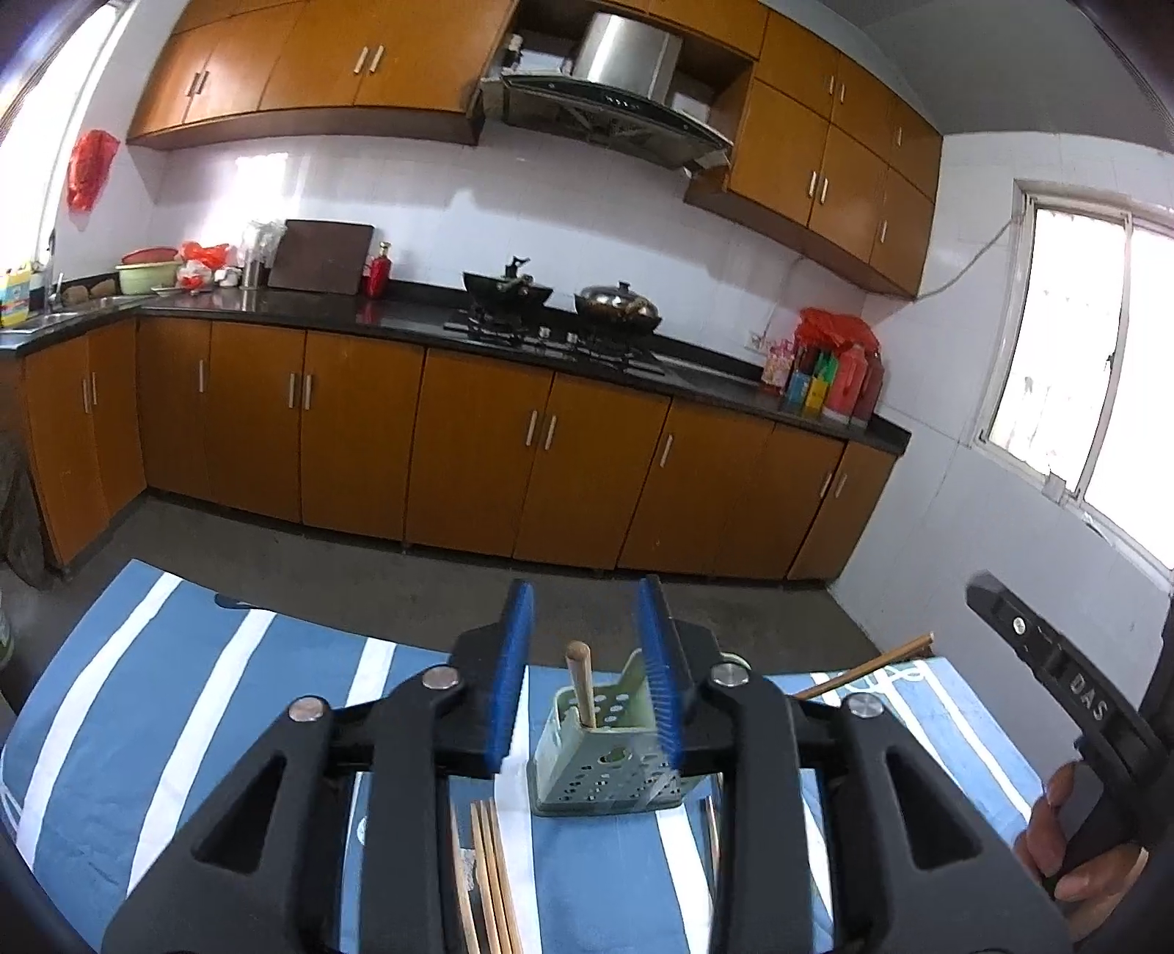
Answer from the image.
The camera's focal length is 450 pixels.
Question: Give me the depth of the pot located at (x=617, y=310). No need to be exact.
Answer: 1.4 metres

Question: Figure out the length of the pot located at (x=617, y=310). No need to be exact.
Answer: 0.3 metres

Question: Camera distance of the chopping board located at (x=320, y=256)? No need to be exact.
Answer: 1.4 metres

